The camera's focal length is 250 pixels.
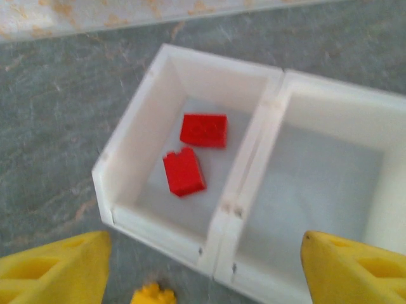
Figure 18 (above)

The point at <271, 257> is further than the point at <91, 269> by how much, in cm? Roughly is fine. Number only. 15
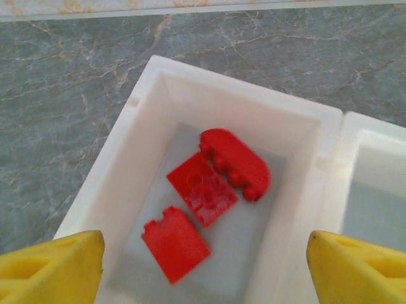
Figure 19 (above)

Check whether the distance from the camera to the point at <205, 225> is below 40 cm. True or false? True
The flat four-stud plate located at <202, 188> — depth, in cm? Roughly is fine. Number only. 18
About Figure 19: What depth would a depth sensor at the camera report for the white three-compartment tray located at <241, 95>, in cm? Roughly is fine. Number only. 15
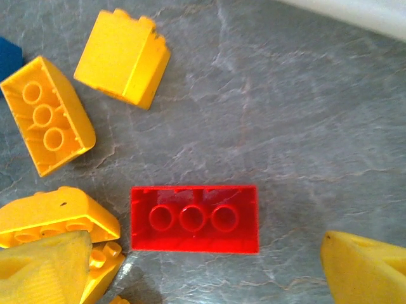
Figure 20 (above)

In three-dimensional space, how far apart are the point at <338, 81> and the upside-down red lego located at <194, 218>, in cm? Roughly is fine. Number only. 11
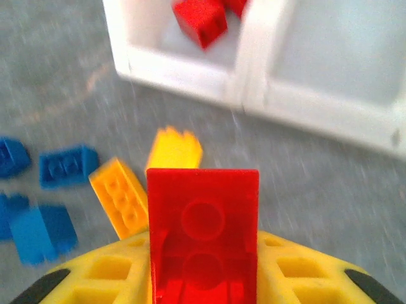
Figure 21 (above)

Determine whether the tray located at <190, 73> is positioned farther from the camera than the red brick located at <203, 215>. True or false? True
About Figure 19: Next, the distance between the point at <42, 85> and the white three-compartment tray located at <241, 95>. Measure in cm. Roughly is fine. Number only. 22
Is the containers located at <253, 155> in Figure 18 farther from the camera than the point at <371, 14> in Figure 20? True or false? True
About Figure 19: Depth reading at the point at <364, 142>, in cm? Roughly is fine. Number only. 13
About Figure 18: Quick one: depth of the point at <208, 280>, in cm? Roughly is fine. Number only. 24
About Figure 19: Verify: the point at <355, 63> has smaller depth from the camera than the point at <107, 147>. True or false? False
